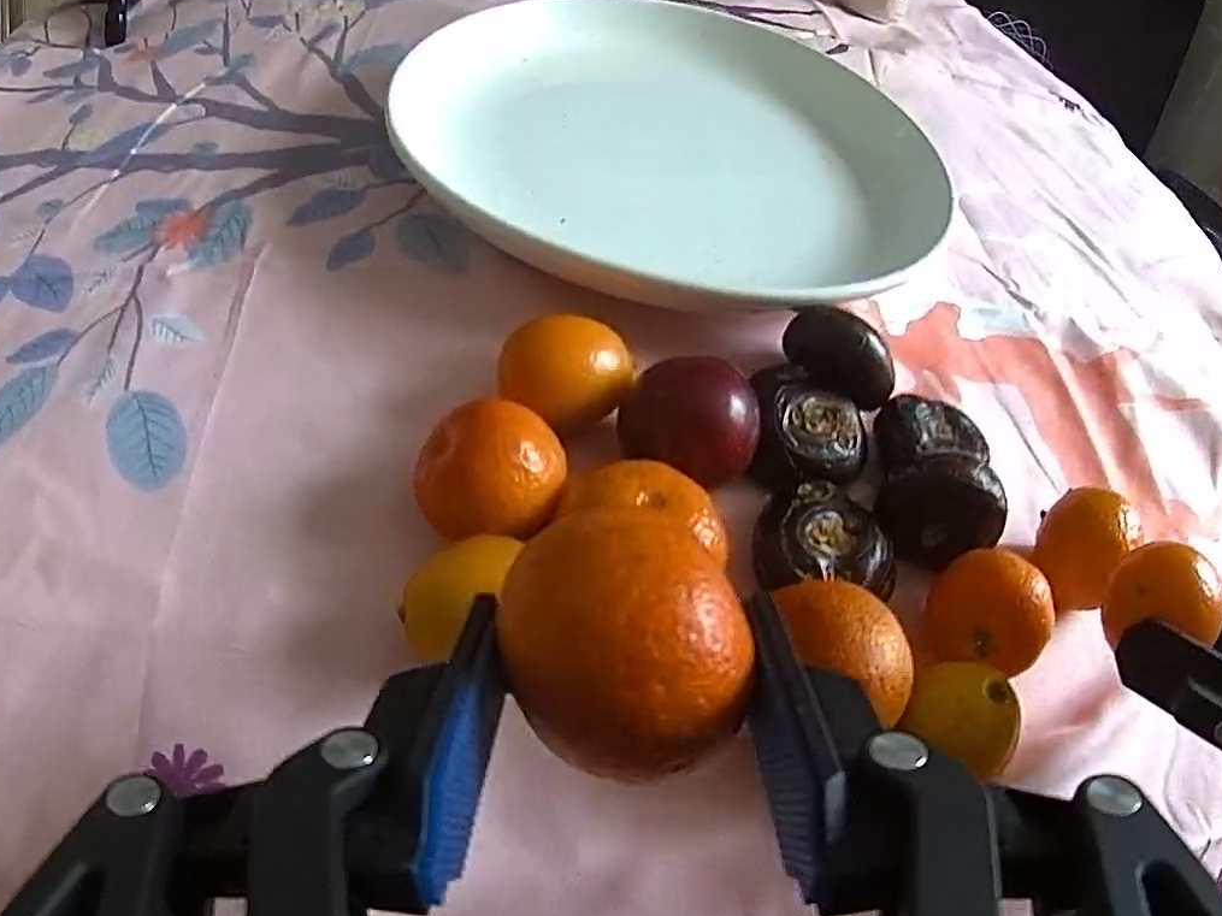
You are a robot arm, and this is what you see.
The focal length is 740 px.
1. For this image, determine the depth of the larger orange at (623,627). [centimetres] A rough figure will do. Reply in plain English.
About 10 cm.
2. Which has the lower depth value, the white plate or the smaller orange at (1172,584)? Reply in plain English.
It's the smaller orange.
3. For a 7 cm opening, is the larger orange at (623,627) narrow enough? (yes/no)
yes
